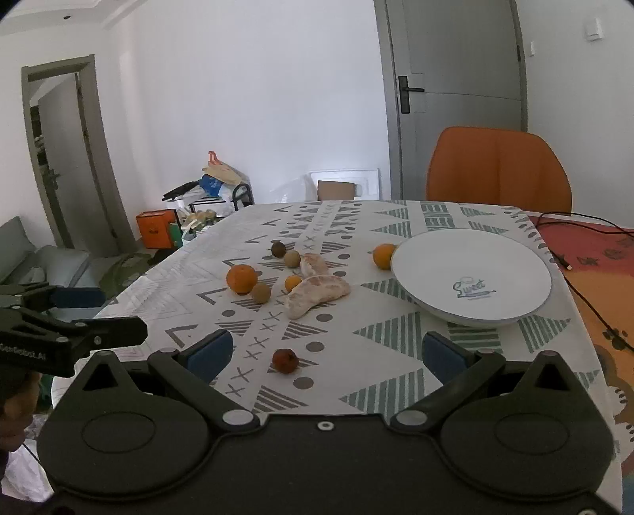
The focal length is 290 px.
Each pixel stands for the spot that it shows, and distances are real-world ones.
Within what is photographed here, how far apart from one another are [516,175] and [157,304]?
3.228 feet

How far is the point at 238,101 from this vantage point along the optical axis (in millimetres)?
1805

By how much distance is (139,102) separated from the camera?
195.9 cm

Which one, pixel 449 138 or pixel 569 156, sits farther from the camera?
pixel 569 156

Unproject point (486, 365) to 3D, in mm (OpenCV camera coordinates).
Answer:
(47, 31, 75)

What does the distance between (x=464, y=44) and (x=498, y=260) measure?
5.468ft

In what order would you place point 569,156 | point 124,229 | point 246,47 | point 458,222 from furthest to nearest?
point 124,229
point 246,47
point 569,156
point 458,222

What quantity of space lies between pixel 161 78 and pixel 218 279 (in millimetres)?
2379

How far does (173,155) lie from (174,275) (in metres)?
2.168

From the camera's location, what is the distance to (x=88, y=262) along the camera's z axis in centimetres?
130.2

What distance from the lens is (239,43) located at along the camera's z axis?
5.165ft

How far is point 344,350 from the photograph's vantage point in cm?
29.5

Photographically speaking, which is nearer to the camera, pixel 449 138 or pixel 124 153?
pixel 449 138

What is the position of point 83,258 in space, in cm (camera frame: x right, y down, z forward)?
(-139.0, -2.0, 126.9)

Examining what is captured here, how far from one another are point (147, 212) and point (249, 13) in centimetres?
198.1

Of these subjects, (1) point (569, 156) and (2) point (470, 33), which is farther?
(2) point (470, 33)

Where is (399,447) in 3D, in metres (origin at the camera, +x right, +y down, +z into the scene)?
(0.014, 0.035, 0.047)

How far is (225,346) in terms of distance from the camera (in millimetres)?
120

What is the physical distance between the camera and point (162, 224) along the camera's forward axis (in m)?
2.332

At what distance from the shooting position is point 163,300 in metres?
0.407

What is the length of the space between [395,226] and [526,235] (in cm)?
25.0

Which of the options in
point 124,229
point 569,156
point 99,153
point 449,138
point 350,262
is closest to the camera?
point 350,262

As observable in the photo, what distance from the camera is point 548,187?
2.279 feet
